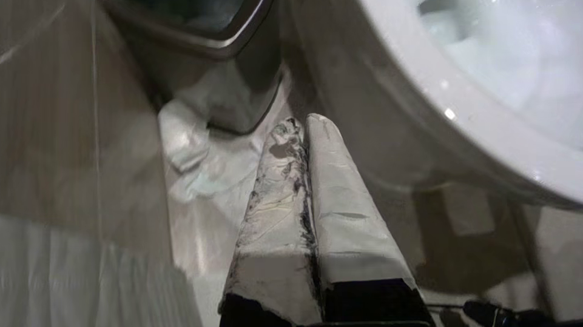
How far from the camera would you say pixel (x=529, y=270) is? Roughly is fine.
0.69 m.
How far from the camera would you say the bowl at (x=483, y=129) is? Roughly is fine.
0.41 m.
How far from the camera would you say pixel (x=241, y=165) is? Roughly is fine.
0.79 m.
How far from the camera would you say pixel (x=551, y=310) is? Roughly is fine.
0.68 m.
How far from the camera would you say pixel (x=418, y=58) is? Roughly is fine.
0.42 m.
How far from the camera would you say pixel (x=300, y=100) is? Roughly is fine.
0.85 m.
